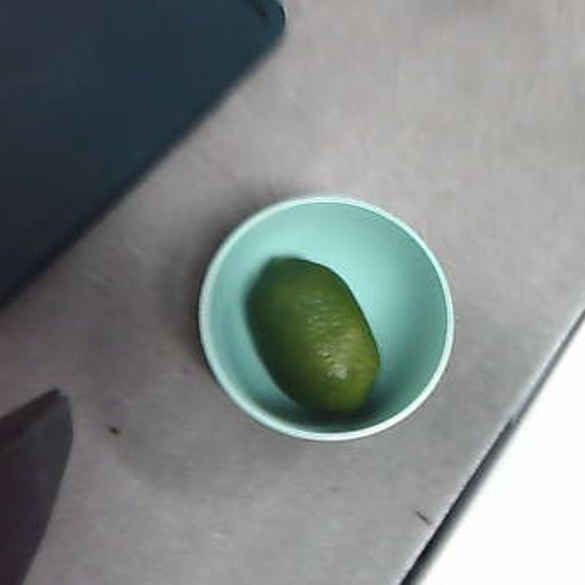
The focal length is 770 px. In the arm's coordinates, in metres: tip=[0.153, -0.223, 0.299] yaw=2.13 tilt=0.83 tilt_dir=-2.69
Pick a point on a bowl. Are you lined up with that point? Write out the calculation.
Bowl: pixel (415, 274)
Spot straight below the gripper: (296, 544)
Gap right in the image ~ 0.056 m
Gap up in the image ~ 0.125 m
Image right, in the arm's axes = (cos(yaw), sin(yaw)) = (cos(2.13), sin(2.13)) = (-0.531, 0.848)
Image up, in the arm's axes = (-sin(yaw), cos(yaw)) = (-0.848, -0.531)
Move = gap right * image right + gap up * image up = 0.056 * (-0.531, 0.848) + 0.125 * (-0.848, -0.531) = (-0.136, -0.019) m
Goal = tip + move = (0.153, -0.223) + (-0.136, -0.019) = (0.017, -0.242) m
Distance to move = sqrt((-0.136)**2 + (-0.019)**2) = 0.137 m
Lined up (within 0.02 m)? 0.137 >= 0.02, so no
